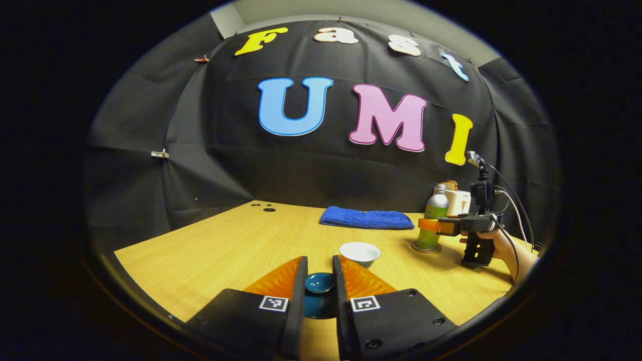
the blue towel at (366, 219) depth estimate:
57 cm
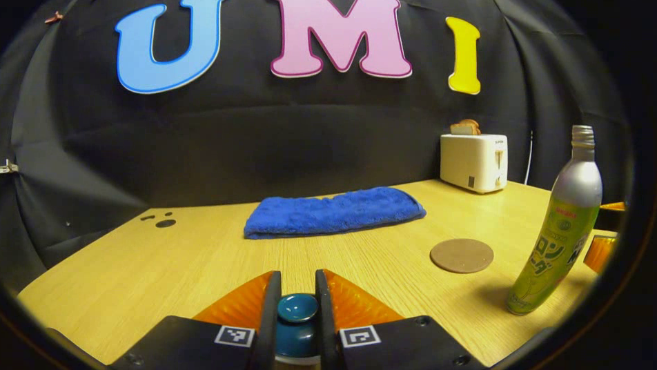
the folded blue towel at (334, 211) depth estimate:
44 cm
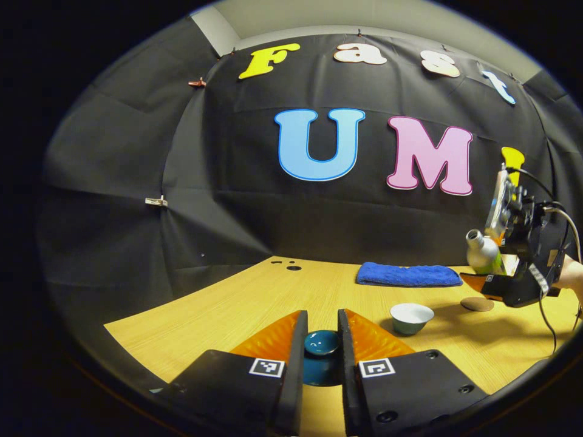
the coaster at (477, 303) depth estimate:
27 cm
